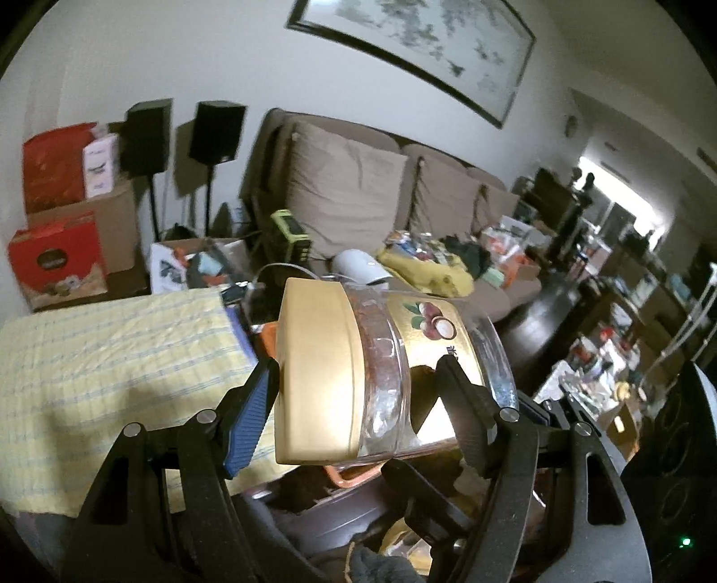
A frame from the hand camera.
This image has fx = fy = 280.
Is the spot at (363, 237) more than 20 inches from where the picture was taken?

yes

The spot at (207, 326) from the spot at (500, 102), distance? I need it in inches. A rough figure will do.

87

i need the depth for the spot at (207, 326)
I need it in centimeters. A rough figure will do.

45

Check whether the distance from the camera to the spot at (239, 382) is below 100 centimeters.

yes

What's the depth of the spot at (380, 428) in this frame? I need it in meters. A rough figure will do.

0.11

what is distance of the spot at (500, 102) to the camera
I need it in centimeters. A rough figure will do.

147

